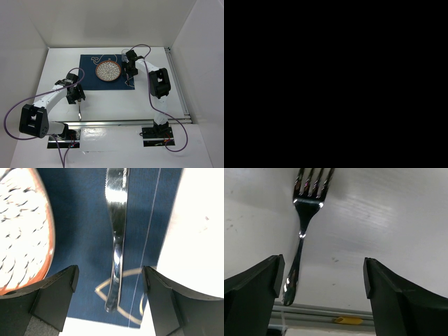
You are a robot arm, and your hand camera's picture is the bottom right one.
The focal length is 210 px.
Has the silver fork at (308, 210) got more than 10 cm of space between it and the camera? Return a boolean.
True
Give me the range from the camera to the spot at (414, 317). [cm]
Roughly 6.5 cm.
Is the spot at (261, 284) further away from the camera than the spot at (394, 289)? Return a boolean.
True
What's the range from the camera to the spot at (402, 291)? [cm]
Roughly 8.7 cm.
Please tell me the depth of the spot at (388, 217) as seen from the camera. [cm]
Roughly 19.0 cm.
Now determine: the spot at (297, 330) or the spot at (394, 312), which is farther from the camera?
The spot at (297, 330).
